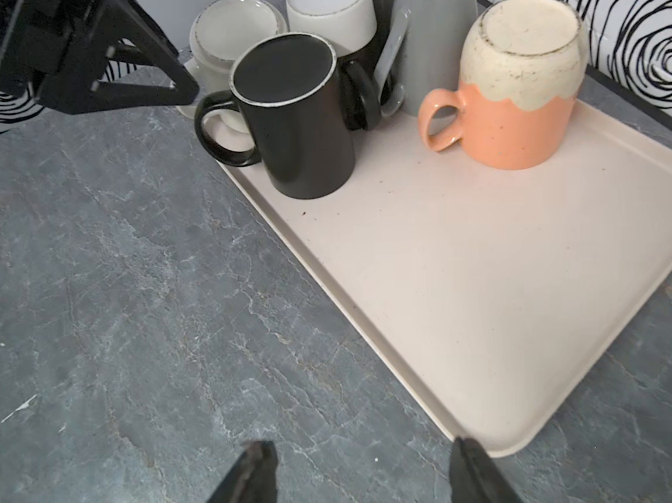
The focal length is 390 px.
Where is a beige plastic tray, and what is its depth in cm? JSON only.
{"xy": [542, 281], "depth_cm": 27.8}
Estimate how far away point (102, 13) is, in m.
0.20
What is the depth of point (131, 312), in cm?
31.2
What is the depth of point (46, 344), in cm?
30.7
